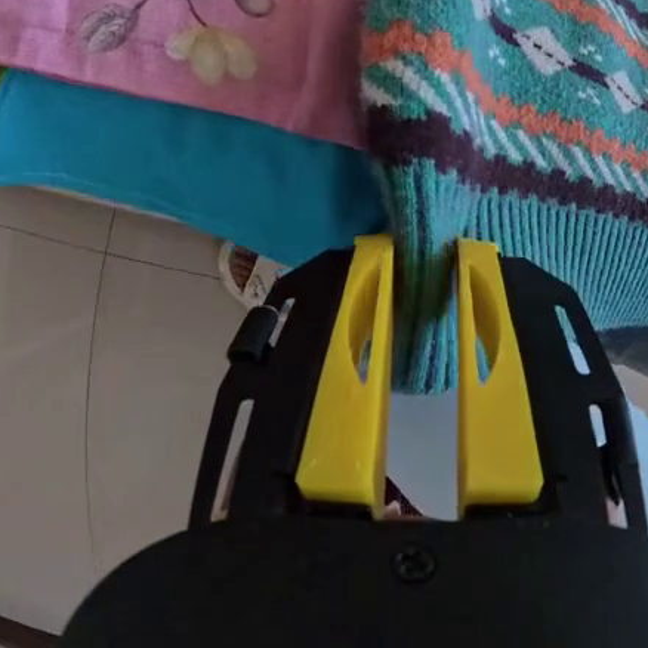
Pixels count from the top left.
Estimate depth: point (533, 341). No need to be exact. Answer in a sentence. The picture puts point (533, 341) at a depth of 3 inches.
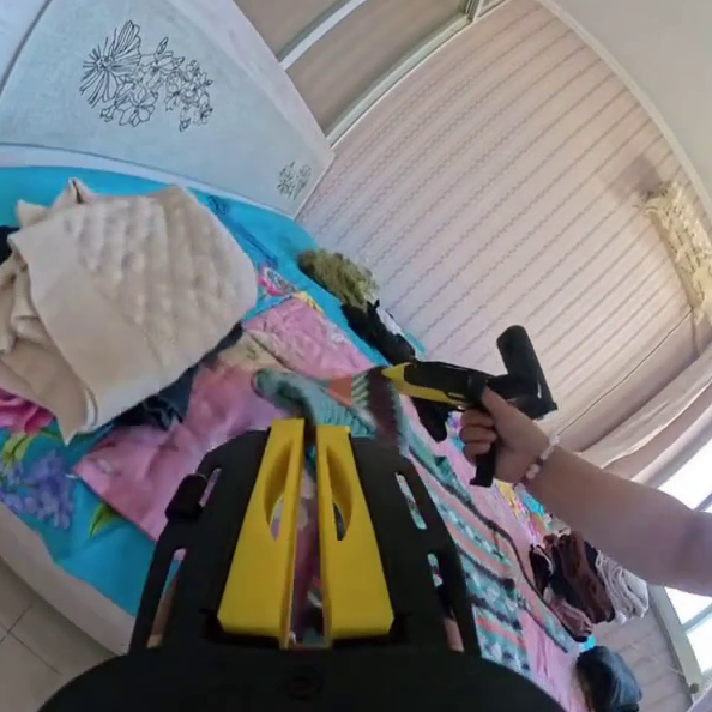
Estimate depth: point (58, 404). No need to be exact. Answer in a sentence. The picture puts point (58, 404) at a depth of 7 inches.
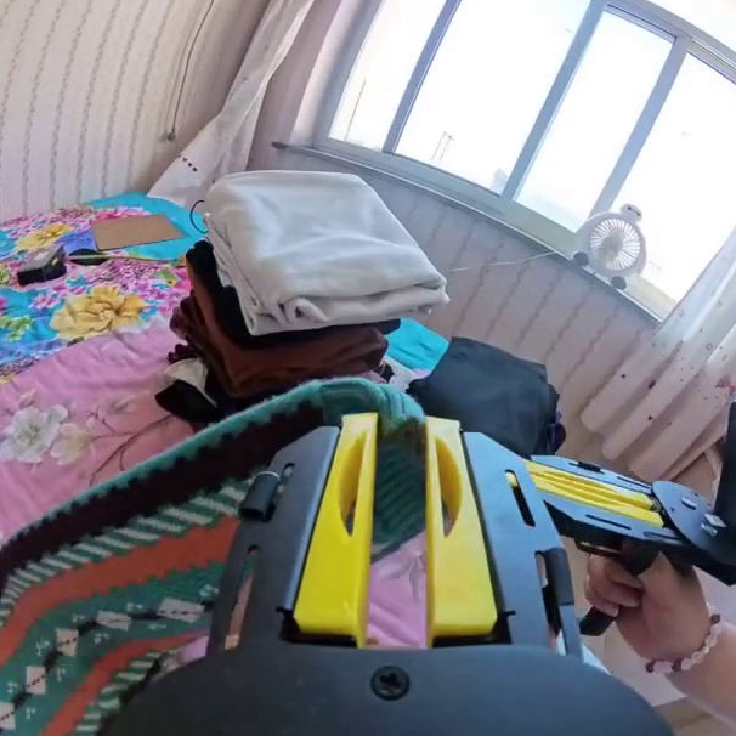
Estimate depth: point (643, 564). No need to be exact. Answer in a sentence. The picture puts point (643, 564) at a depth of 5 inches.
